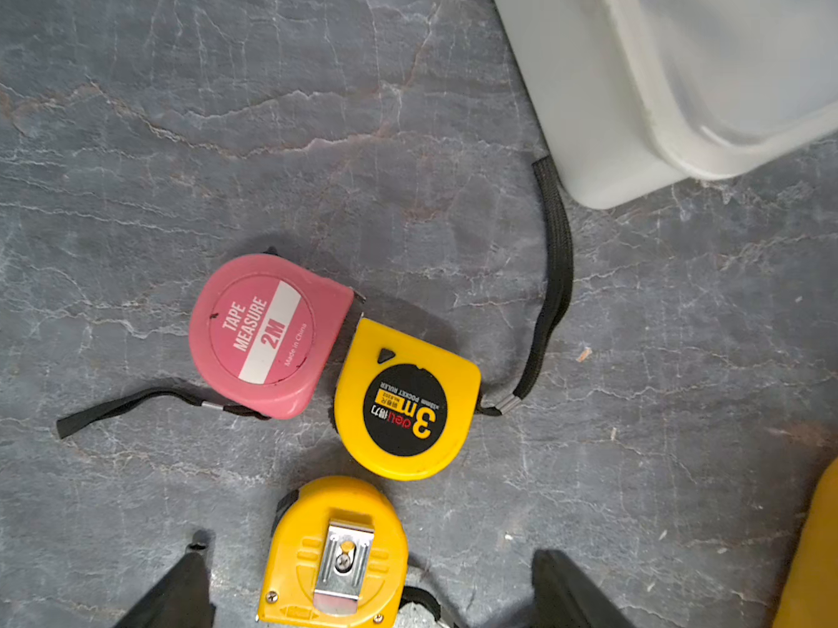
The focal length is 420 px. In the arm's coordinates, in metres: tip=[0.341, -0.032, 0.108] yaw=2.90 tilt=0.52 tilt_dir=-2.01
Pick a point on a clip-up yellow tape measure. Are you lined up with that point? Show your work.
Clip-up yellow tape measure: pixel (331, 557)
Going straight down, the gripper lands at: (344, 479)
Gap right in the image ≈ -0.006 m
Gap up in the image ≈ -0.027 m
Image right, in the arm's axes = (cos(yaw), sin(yaw)) = (cos(2.90), sin(2.90)) = (-0.971, 0.239)
Image up, in the arm's axes = (-sin(yaw), cos(yaw)) = (-0.239, -0.971)
Move = gap right × image right + gap up × image up = -0.006 × (-0.971, 0.239) + (-0.027) × (-0.239, -0.971) = (0.012, 0.025) m
Goal = tip + move = (0.341, -0.032) + (0.012, 0.025) = (0.353, -0.007) m
Length of the move = √(0.012² + 0.025²) = 0.028 m
Lined up (within 0.02 m)? 0.028 ≥ 0.02, so no
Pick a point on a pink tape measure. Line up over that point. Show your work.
Pink tape measure: pixel (263, 335)
Going straight down, the gripper lands at: (344, 479)
Gap right in the image ≈ -0.034 m
Gap up in the image ≈ 0.057 m
Image right, in the arm's axes = (cos(yaw), sin(yaw)) = (cos(2.90), sin(2.90)) = (-0.971, 0.239)
Image up, in the arm's axes = (-sin(yaw), cos(yaw)) = (-0.239, -0.971)
Move = gap right × image right + gap up × image up = -0.034 × (-0.971, 0.239) + 0.057 × (-0.239, -0.971) = (0.019, -0.063) m
Goal = tip + move = (0.341, -0.032) + (0.019, -0.063) = (0.360, -0.095) m
Length of the move = √(0.019² + (-0.063)²) = 0.066 m
Lined up to begin with (within 0.02 m)? 0.066 ≥ 0.02, so no
